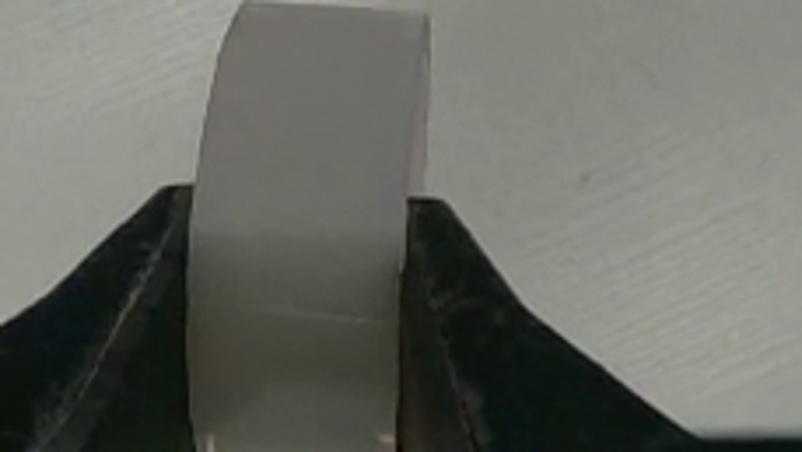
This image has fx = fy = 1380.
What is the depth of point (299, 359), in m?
0.131
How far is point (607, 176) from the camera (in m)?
0.349
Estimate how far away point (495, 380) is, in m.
0.091
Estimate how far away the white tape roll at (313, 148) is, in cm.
13.1
